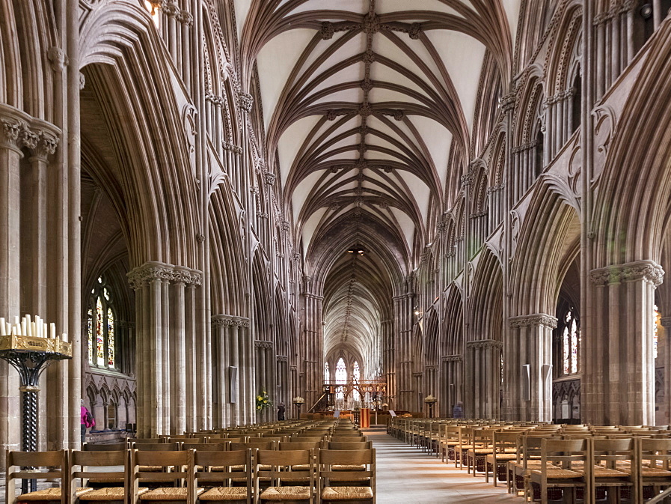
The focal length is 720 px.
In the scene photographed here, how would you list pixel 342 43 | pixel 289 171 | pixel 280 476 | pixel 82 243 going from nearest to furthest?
pixel 280 476 < pixel 82 243 < pixel 342 43 < pixel 289 171

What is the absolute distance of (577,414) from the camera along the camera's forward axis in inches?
1309

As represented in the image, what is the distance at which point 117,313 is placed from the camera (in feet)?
105

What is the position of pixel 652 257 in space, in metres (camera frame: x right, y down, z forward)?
(7.14, 0.12, 16.20)

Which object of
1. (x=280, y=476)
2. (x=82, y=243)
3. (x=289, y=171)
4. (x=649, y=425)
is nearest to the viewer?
(x=280, y=476)

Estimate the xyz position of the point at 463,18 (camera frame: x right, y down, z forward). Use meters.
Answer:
(4.69, -8.56, 26.49)

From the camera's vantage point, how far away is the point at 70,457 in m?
6.42

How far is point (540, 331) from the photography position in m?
23.8

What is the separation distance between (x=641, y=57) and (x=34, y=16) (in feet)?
38.9

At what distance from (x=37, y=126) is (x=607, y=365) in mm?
12868

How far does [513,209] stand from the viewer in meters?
24.9

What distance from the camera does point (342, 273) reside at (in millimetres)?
65497

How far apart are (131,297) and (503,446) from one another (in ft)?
78.3

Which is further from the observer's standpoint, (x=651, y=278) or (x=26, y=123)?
(x=651, y=278)

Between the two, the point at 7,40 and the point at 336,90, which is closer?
the point at 7,40

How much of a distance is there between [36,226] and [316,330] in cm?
4800

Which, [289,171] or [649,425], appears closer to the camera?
[649,425]

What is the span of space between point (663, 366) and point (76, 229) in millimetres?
23884

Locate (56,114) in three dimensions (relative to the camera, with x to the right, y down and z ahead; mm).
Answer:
(-3603, -1768, 9387)

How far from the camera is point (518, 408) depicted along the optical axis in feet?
79.5

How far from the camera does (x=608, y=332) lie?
1627 cm

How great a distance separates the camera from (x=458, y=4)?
25856 mm

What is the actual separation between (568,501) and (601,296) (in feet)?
29.9
